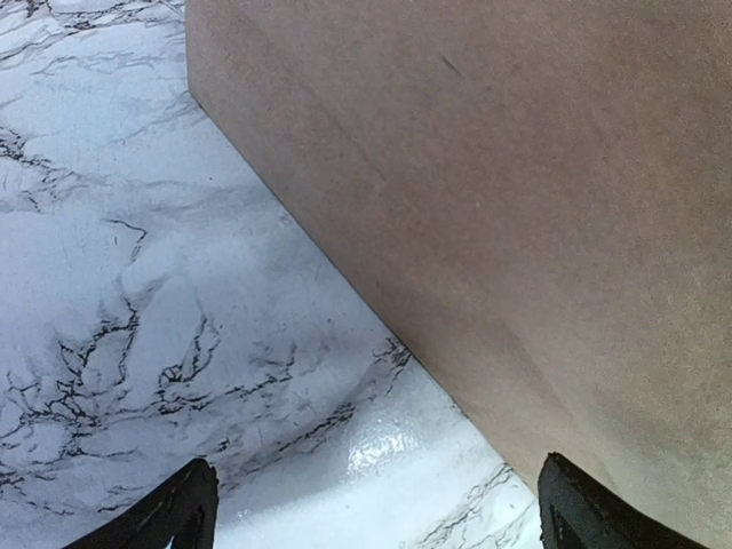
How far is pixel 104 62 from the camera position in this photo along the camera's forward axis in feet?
0.35

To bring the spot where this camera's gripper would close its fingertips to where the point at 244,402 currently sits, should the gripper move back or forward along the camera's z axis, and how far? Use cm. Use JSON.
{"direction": "forward", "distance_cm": 2.7}

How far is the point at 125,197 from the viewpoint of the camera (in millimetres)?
110

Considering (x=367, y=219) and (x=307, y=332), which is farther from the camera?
(x=307, y=332)

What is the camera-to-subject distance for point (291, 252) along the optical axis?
0.434 ft

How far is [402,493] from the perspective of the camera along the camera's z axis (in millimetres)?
139

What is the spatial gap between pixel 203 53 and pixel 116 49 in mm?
57

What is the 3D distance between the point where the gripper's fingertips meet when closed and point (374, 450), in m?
0.04

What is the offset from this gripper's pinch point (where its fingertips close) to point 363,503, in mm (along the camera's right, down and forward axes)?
(-5, 32, 39)

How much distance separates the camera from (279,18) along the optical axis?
61 mm

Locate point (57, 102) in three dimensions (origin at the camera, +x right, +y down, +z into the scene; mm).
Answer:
(-117, -66, 99)

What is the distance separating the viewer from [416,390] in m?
0.15

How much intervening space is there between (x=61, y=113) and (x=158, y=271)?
7.4 cm

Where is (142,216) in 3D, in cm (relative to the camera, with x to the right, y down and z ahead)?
(-7.7, -2.2, 11.2)

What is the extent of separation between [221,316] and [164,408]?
37 mm

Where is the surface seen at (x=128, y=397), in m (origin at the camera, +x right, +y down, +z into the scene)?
(-0.079, 0.037, 0.104)

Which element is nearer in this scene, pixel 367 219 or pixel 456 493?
pixel 367 219

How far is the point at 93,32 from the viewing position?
10.4 cm

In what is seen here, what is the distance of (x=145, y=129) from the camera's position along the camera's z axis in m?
0.11

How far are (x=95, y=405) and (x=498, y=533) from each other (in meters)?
0.18

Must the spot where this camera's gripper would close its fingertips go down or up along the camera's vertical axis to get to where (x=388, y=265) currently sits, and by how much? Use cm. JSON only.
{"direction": "up", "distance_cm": 5.8}

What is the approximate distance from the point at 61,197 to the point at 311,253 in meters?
0.09

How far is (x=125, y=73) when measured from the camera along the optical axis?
4.35 inches

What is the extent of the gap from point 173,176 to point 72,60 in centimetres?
7.1
